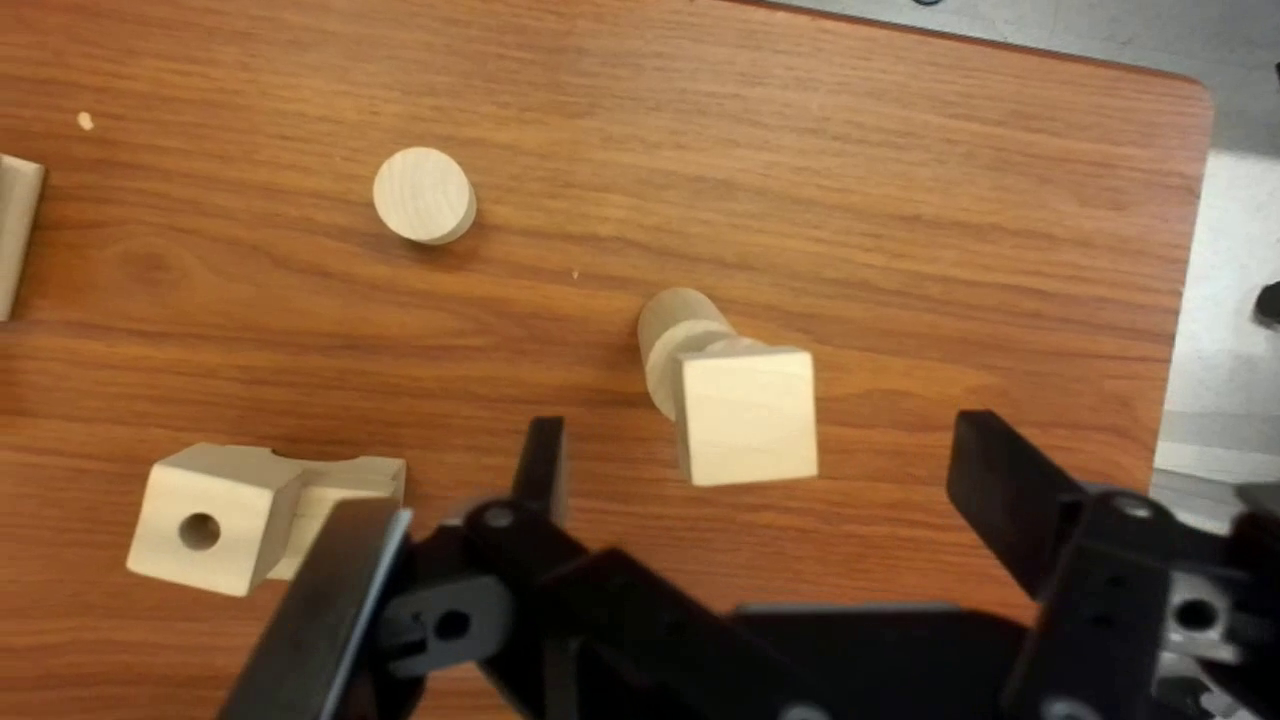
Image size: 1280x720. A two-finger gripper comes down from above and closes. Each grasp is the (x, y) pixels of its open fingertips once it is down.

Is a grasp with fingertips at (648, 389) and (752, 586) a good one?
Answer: No

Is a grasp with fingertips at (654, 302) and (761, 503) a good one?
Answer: Yes

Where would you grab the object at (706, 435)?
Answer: [[625, 406], [815, 384]]

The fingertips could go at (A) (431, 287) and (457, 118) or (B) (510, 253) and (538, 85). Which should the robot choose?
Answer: A

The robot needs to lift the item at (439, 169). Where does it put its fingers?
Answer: [[392, 263], [477, 141]]

